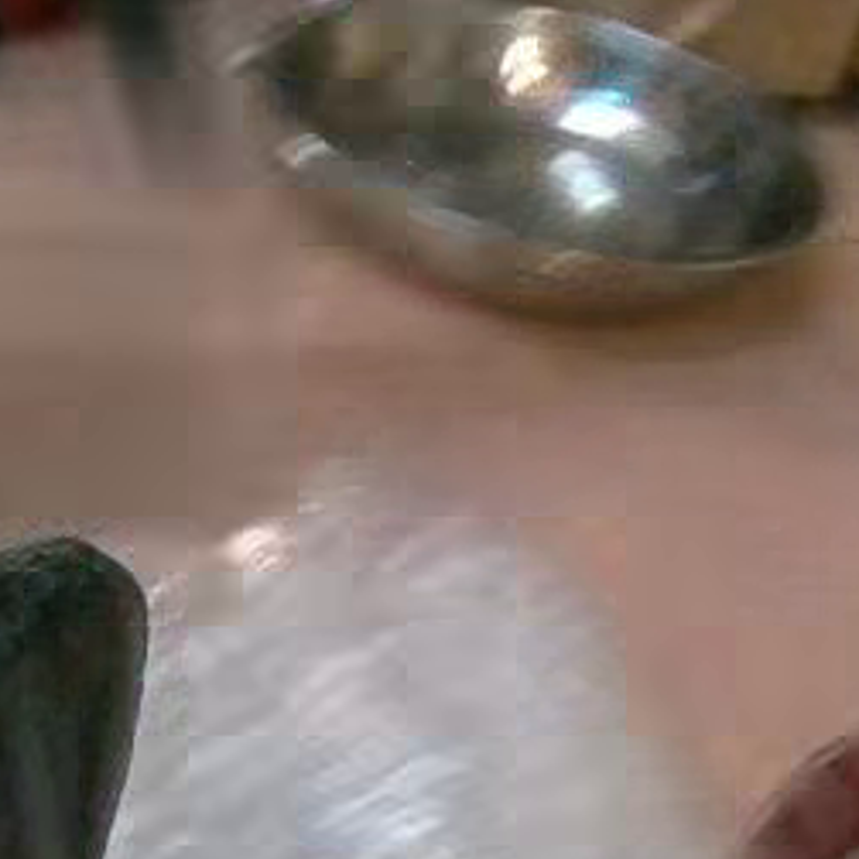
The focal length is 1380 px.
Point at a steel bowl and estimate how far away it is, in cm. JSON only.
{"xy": [559, 162], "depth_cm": 42.3}
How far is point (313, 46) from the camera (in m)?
0.40
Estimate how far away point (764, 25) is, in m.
0.45
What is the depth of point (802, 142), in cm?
39.8
